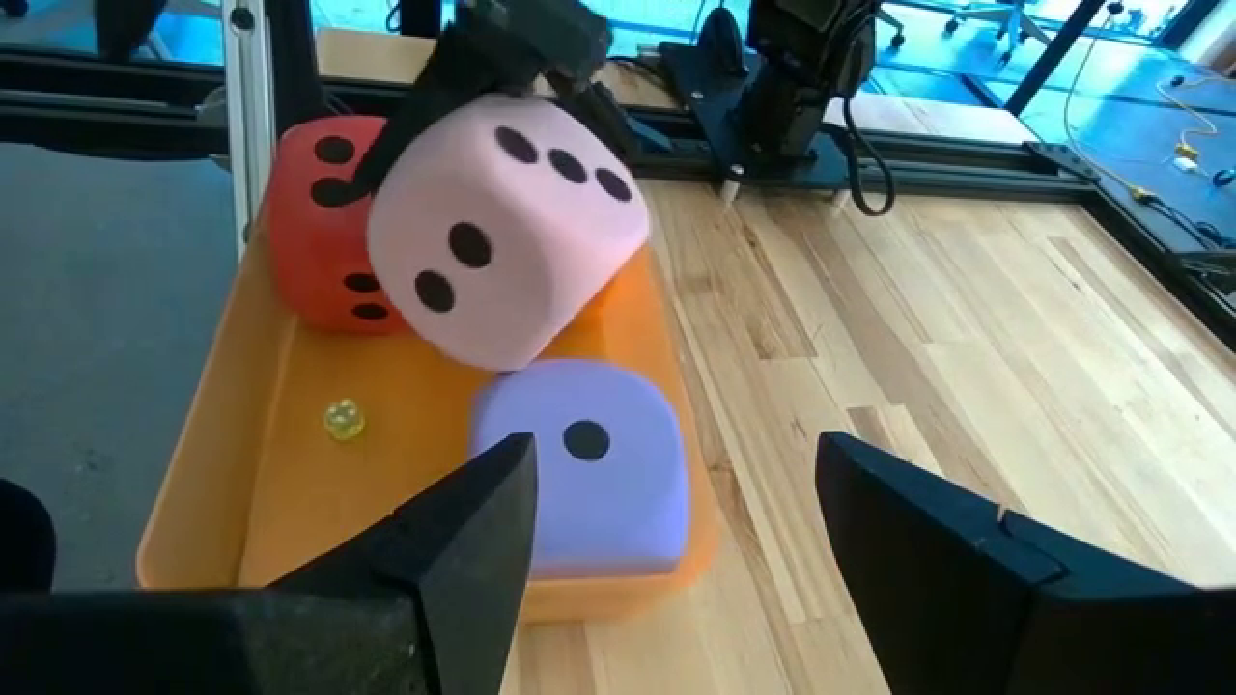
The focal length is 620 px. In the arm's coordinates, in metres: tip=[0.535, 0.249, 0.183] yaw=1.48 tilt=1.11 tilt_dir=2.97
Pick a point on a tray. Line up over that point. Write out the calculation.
Tray: pixel (215, 506)
Where the gripper would land: below the picture
Error right in the picture ≈ -0.148 m
Error up in the picture ≈ 0.052 m
Picture right, in the arm's axes = (cos(yaw), sin(yaw)) = (cos(1.48), sin(1.48)) = (0.091, 0.996)
Picture up, in the arm's axes = (-sin(yaw), cos(yaw)) = (-0.996, 0.091)
Move = error right × picture right + error up × picture up = -0.148 × (0.091, 0.996) + 0.052 × (-0.996, 0.091) = (-0.065, -0.143) m
Target = tip + move = (0.535, 0.249) + (-0.065, -0.143) = (0.470, 0.106) m
Distance to move = √((-0.065)² + (-0.143)²) = 0.157 m
Lined up before the move (within 0.02 m)? 0.157 ≥ 0.02, so no
